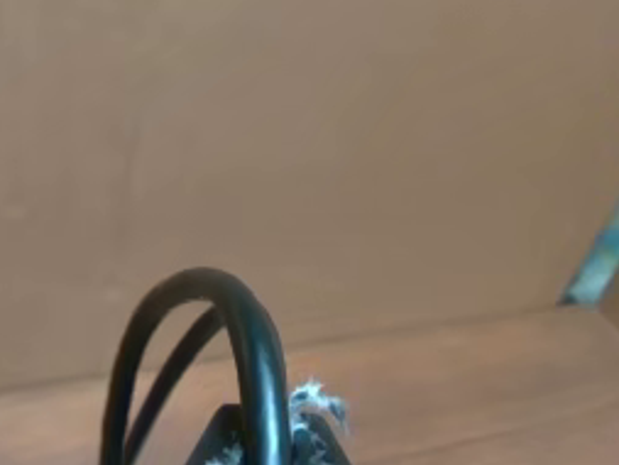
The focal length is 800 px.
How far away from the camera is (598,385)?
3.457ft

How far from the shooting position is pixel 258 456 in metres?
0.083

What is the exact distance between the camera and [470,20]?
75.8cm

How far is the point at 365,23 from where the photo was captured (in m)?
0.709

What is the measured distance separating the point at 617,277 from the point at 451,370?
1.107ft

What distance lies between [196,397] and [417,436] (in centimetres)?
24.6

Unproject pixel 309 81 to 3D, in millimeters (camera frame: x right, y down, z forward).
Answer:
(0, -139, 722)

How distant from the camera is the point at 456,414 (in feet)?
3.078

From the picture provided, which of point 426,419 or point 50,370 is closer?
point 50,370

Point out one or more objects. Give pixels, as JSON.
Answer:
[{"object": "cables", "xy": [209, 287]}]

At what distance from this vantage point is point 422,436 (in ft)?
2.951

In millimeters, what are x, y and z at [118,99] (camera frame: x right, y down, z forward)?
(-159, -111, 650)

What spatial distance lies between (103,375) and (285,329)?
0.210 meters

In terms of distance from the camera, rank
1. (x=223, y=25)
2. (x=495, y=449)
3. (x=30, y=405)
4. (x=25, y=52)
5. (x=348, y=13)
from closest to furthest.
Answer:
(x=25, y=52) < (x=223, y=25) < (x=348, y=13) < (x=30, y=405) < (x=495, y=449)

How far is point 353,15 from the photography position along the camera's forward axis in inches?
27.48

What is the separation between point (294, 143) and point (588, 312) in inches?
24.75

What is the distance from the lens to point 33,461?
743mm

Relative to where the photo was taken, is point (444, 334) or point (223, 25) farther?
point (444, 334)
